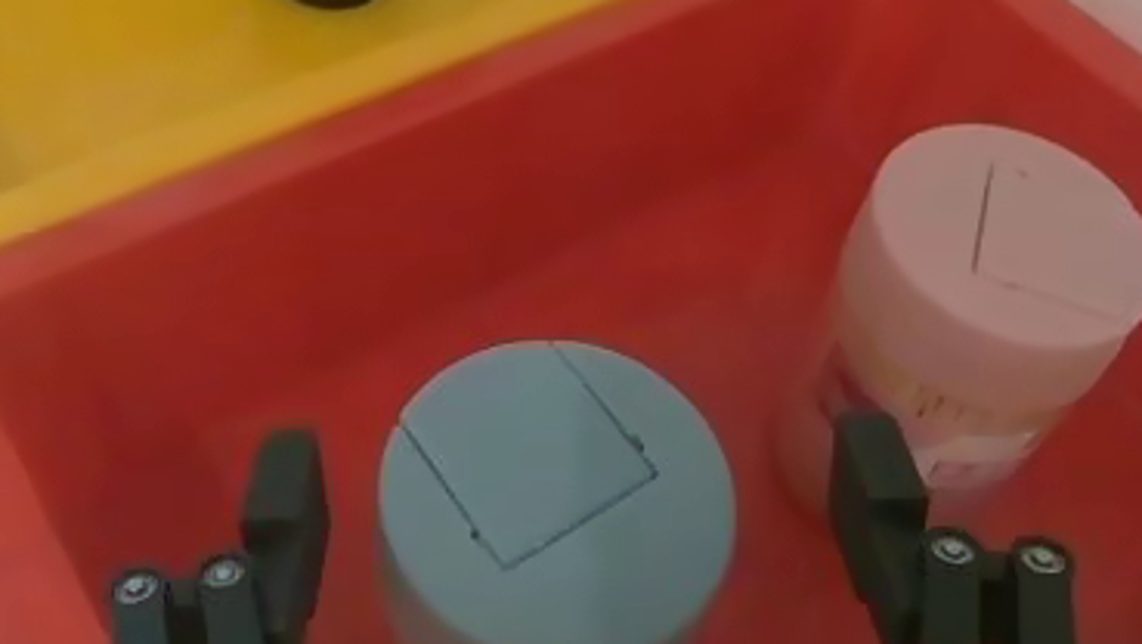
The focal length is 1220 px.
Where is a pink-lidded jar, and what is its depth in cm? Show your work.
Pixel: (991, 292)
Edge pixels: (838, 282), (1083, 394)
Span in pixels = √((1083 − 838)² + (394 − 282)²) = 269 px
Real span ≈ 4.3 cm
Depth = focal length × real span / span in pixels = 1220 × 4.3 / 269 = 19.5 cm
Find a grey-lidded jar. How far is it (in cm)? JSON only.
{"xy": [552, 509], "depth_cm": 16.2}
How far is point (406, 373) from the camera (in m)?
0.266
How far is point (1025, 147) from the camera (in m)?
0.215
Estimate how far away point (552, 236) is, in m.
0.280
